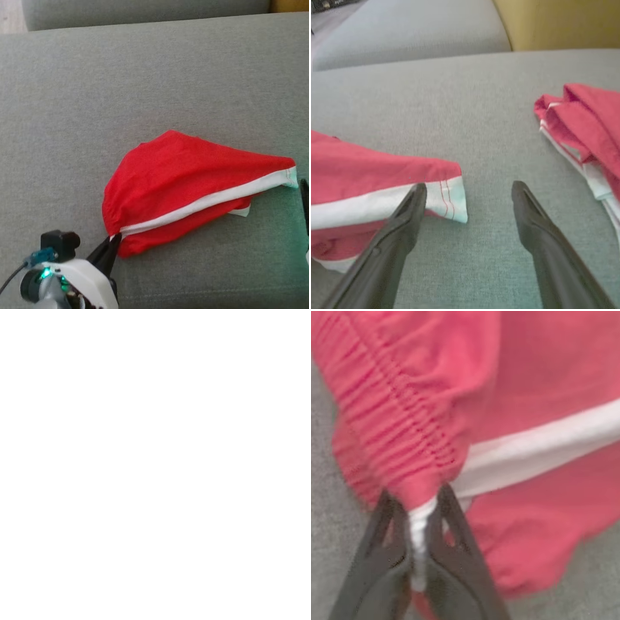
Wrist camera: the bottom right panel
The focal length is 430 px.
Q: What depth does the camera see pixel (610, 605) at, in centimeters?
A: I'd estimate 16.1 centimeters.
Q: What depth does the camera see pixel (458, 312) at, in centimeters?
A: 9.3 centimeters from the camera.
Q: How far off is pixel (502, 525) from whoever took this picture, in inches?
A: The depth is 4.4 inches.
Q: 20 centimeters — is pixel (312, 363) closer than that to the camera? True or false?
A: True.
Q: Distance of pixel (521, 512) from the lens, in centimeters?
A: About 11.5 centimeters from the camera.
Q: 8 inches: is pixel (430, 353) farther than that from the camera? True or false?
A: False.
